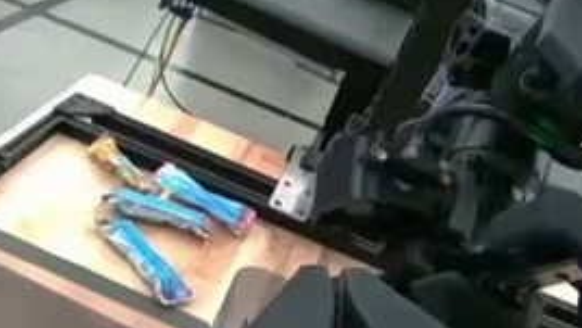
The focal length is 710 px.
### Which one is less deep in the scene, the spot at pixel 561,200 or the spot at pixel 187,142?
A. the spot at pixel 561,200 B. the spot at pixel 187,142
A. the spot at pixel 561,200

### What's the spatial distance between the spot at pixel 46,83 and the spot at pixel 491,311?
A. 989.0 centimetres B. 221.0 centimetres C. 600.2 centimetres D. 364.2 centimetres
B. 221.0 centimetres

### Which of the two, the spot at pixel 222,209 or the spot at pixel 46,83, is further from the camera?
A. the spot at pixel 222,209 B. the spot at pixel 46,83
B. the spot at pixel 46,83

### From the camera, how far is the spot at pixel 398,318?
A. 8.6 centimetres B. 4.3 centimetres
A. 8.6 centimetres

